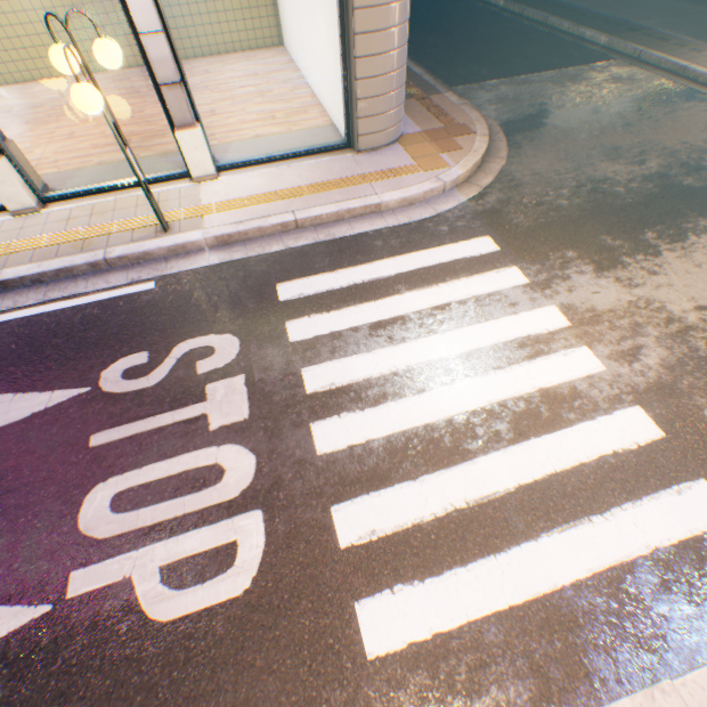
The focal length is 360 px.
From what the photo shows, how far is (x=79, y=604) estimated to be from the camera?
2.84m

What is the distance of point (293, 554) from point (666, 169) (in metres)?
8.30

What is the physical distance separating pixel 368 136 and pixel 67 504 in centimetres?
677

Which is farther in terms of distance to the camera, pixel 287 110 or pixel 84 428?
pixel 287 110

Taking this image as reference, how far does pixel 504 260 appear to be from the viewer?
5.05m

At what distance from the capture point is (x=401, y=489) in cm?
325

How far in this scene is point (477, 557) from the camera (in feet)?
9.56

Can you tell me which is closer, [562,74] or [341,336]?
[341,336]

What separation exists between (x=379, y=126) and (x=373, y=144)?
30cm

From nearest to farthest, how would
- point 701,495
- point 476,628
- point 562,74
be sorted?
point 476,628, point 701,495, point 562,74

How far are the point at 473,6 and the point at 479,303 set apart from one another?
16458mm

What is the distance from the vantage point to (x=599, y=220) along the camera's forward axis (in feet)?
18.0

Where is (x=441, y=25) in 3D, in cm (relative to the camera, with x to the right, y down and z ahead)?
(309, -1145, 1268)

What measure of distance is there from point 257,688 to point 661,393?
4.39 m

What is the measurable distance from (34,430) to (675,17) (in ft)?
61.7

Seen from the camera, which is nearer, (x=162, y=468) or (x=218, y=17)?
(x=162, y=468)

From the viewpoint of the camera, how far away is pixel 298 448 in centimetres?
353

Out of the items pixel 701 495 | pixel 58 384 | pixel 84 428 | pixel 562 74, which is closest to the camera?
pixel 701 495

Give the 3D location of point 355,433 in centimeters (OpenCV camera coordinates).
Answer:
(2, 79, 360)

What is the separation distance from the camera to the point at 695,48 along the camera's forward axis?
936cm

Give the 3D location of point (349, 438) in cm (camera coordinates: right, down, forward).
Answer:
(-4, 83, 357)

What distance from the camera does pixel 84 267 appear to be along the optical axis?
516 centimetres

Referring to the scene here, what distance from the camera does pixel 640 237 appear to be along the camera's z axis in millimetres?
5205
